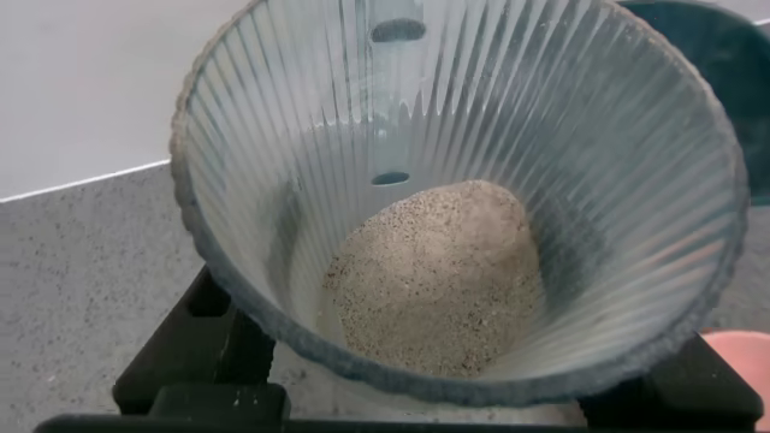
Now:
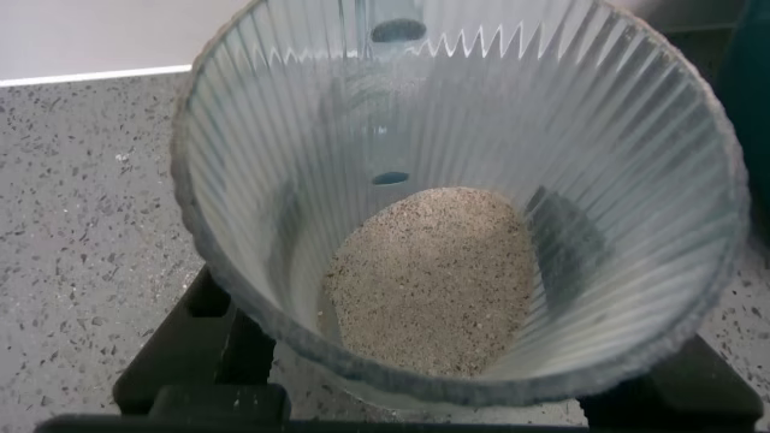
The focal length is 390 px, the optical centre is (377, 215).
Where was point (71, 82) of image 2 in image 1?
[150, 167]
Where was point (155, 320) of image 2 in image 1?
hidden
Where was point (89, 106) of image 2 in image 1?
[163, 180]
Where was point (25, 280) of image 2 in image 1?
[151, 276]
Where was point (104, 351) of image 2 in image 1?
hidden
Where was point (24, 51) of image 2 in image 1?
[127, 155]
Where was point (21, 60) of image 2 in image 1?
[124, 160]
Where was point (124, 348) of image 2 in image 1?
hidden
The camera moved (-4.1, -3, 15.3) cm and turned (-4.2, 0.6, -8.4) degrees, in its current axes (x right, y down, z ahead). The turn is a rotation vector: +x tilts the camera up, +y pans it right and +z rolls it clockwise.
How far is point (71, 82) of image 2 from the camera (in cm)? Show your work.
Match in image 1: (150, 167)
Lens distortion: small
With the camera's turn undone = (150, 167) rotated by (4.2, -0.6, 8.4) degrees = (153, 104)
Parallax in x = 153 - 71 = 82 px
Pixels from centre = 153 - 377 = -224 px
Depth = (focal length * move right - pixels from centre * move ahead) / parallax = (390 * (-4.1) - (-224) * 15.3) / 82 = (-1599 - (-3427.2)) / 82 = 1828.2 / 82 = 22.3 cm
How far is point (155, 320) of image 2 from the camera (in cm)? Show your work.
Match in image 1: hidden, so can't triangulate
Depth by eye ~ 16.6 cm
